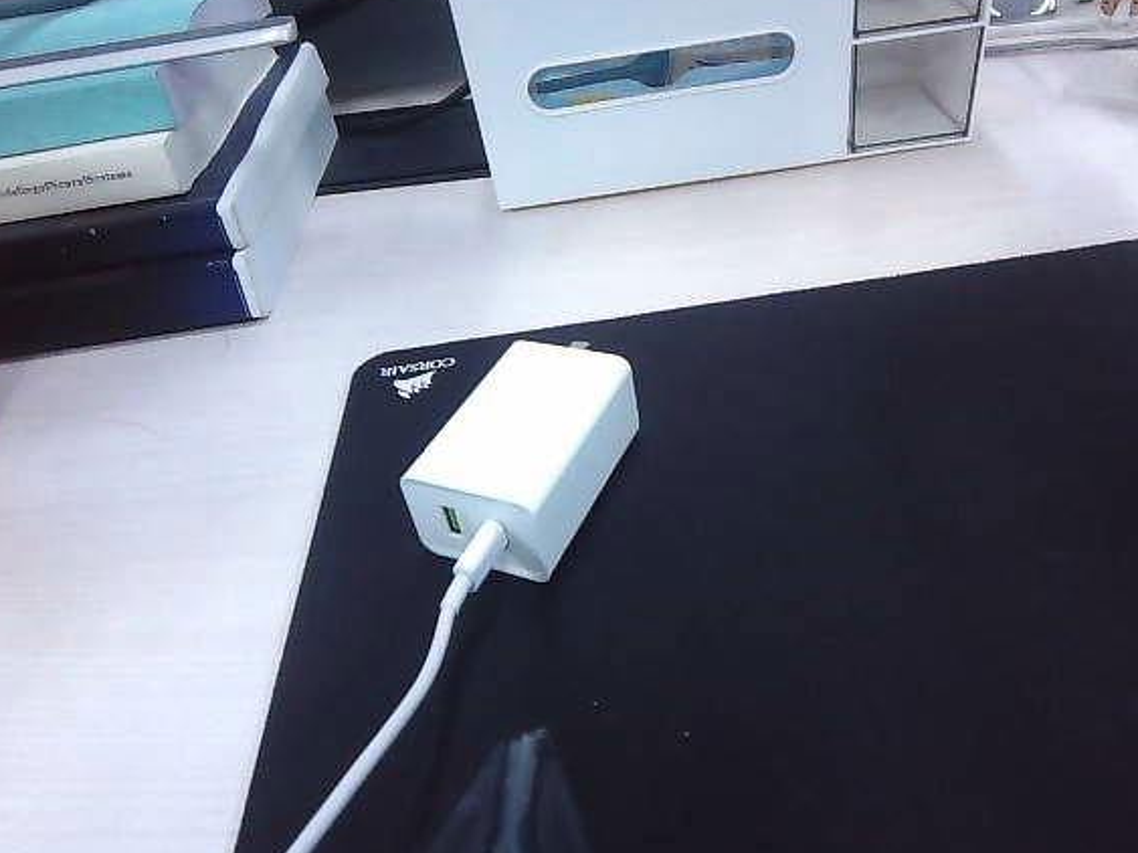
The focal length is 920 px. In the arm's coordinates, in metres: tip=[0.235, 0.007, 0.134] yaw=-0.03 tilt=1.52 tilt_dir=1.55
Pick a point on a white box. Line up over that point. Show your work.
White box: at (643, 47)
Spot straight below the gripper: below the picture
Gap right in the picture ≈ 0.013 m
Gap up in the picture ≈ 0.363 m
Picture right, in the arm's axes = (cos(yaw), sin(yaw)) = (cos(-0.03), sin(-0.03)) = (1.000, -0.030)
Picture up, in the arm's axes = (-sin(yaw), cos(yaw)) = (0.030, 1.000)
Move = gap right · picture right + gap up · picture up = 0.013 · (1.000, -0.030) + 0.363 · (0.030, 1.000) = (0.024, 0.363) m
New position = tip + move = (0.235, 0.007) + (0.024, 0.363) = (0.259, 0.370) m
Distance to move = √(0.024² + 0.363²) = 0.364 m
Lined up already (within 0.02 m)? 0.364 ≥ 0.02, so no
